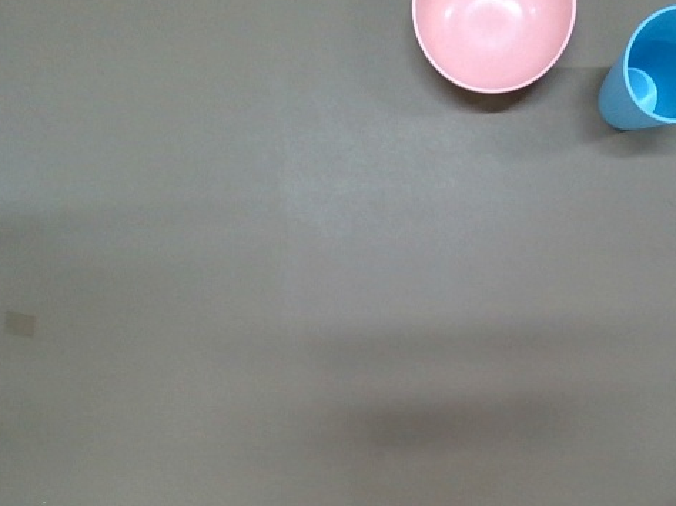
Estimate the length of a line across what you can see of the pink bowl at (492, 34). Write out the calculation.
Physical size ≈ 12.7 cm
Edges: (417, 37), (569, 37)
Size in pixels = 569 - 417 = 152 px
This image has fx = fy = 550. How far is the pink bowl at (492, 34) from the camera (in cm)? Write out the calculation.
Depth = focal length · physical size / size in pixels = 550 · 12.7 / 152 = 46.0 cm
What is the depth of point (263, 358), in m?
0.556
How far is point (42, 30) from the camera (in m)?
0.509
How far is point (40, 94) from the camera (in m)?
0.518
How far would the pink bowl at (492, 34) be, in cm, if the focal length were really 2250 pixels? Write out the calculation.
Depth = focal length · physical size / size in pixels = 2250 · 12.7 / 152 = 188.0 cm
